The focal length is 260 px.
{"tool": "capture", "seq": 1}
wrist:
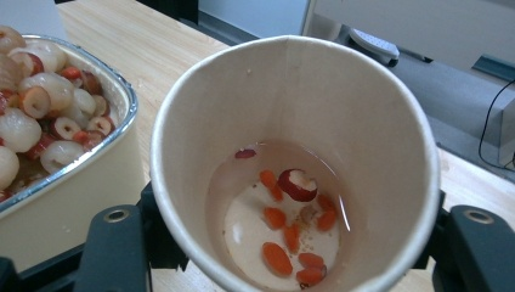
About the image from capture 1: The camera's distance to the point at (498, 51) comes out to 104.8 cm.
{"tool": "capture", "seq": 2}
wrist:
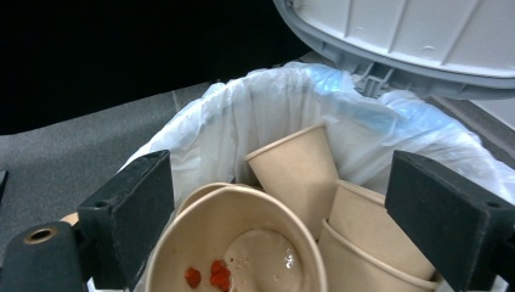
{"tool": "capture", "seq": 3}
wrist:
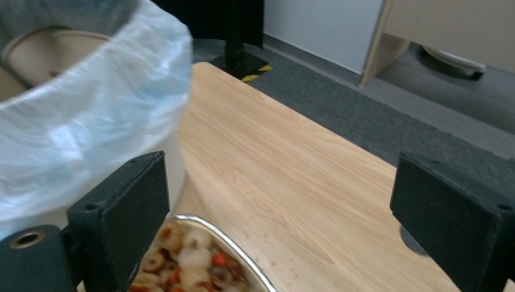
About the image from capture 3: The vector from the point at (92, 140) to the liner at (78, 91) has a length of 3.1 cm.
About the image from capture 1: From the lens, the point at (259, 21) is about 160.1 cm away.
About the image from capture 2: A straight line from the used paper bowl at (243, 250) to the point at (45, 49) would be 125.6 cm long.
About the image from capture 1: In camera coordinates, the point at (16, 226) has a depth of 11.1 cm.
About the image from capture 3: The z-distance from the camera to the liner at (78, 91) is 16.3 cm.
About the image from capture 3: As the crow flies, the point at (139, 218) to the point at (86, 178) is 11.8 cm.
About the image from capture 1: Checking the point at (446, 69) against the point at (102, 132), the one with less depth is the point at (102, 132).
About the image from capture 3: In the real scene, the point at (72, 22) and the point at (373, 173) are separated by 42.7 cm, point to point.
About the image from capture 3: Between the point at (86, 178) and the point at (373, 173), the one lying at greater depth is the point at (373, 173).
